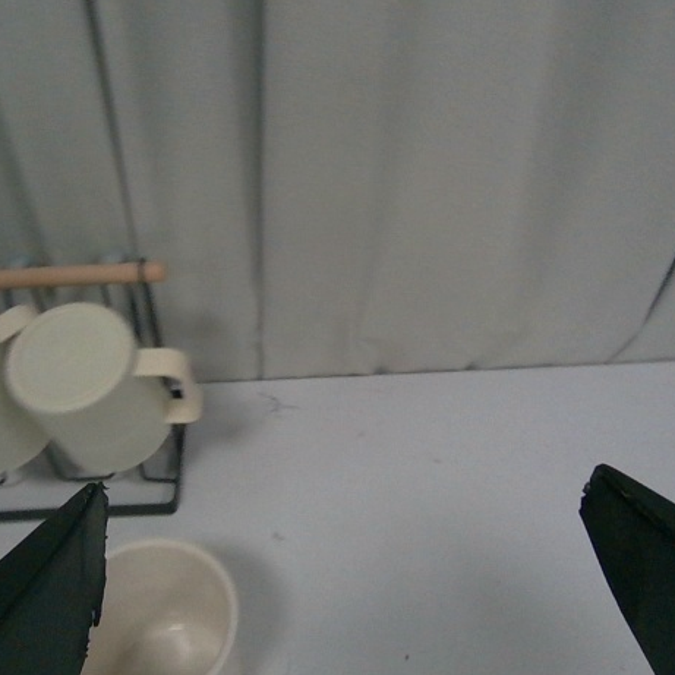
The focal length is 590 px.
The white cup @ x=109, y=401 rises 169 millimeters from the tabletop.
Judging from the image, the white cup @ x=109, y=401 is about 116 millimeters long.
